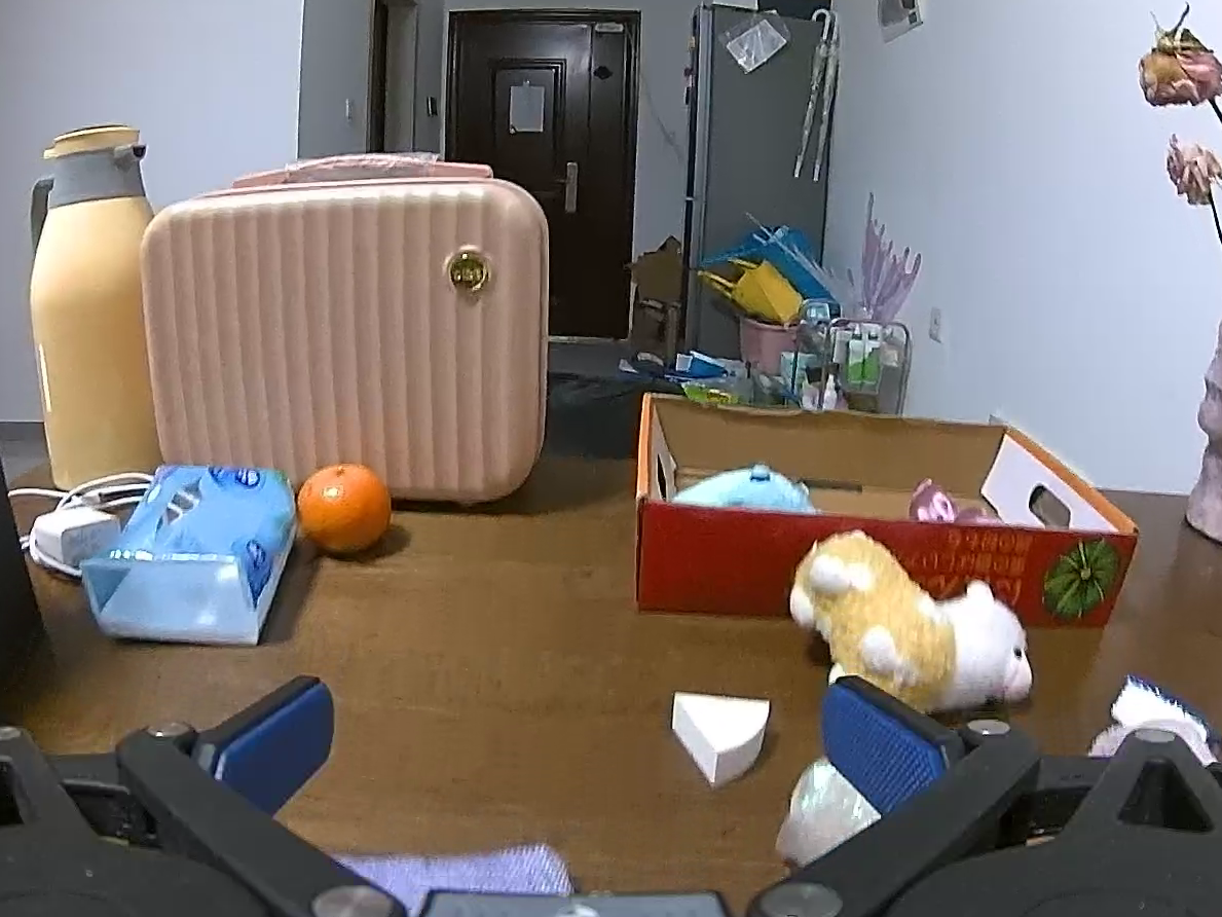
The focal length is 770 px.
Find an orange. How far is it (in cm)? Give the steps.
Position in the image: (340, 501)
Edge pixels: (344, 464), (344, 553)
Apparent span = 553 - 464 = 89 px
Physical span ≈ 5.8 cm
Depth = focal length × physical span / apparent span = 770 × 5.8 / 89 = 50.2 cm
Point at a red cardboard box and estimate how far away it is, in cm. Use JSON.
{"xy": [1060, 547], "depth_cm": 39.9}
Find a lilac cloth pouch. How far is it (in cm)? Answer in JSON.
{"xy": [529, 863], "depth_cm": 23.8}
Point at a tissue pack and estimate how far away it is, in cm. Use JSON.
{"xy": [192, 571], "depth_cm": 36.8}
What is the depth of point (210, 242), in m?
0.477
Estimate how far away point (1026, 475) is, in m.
0.552
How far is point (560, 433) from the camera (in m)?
1.338
